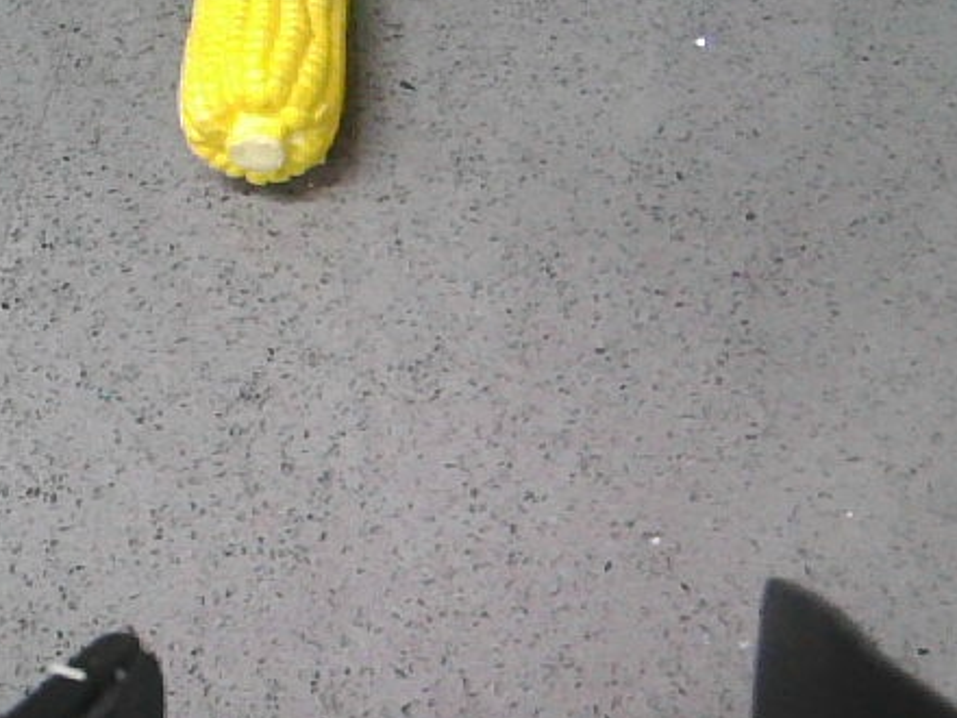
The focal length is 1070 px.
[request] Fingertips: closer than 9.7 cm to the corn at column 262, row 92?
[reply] No.
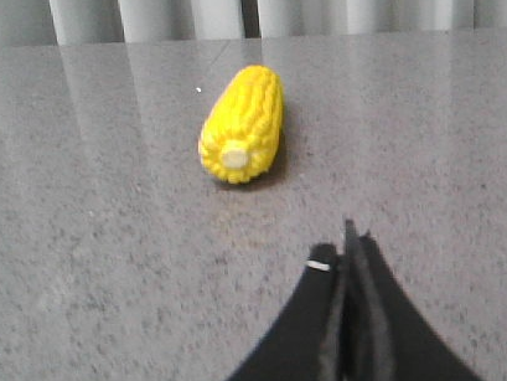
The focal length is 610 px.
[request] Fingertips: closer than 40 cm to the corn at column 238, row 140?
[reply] Yes.
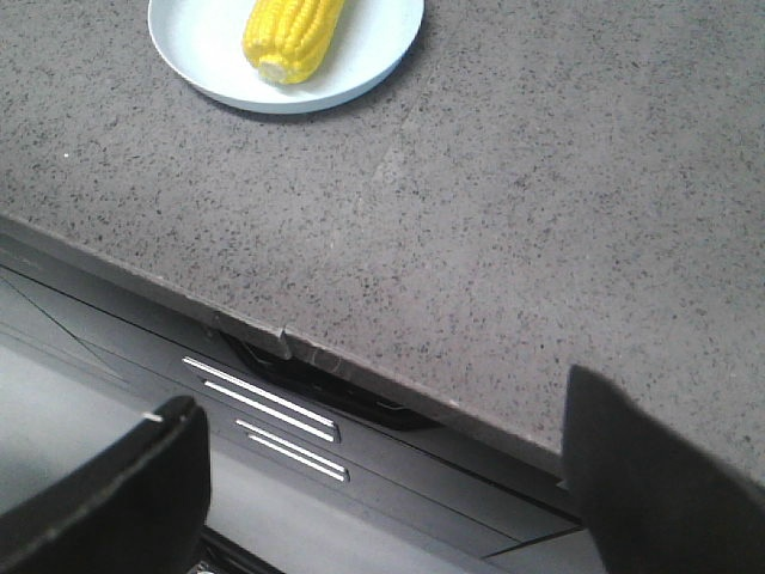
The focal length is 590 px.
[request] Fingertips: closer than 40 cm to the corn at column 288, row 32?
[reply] Yes.
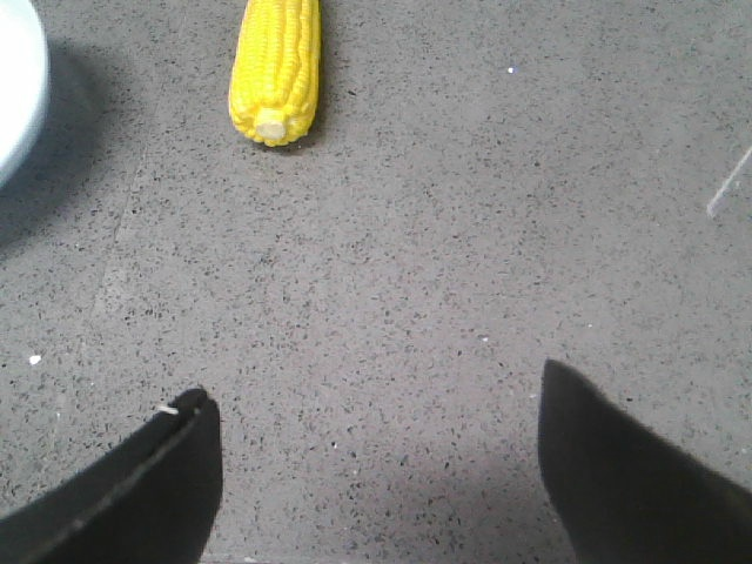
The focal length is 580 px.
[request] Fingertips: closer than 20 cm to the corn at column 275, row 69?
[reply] No.
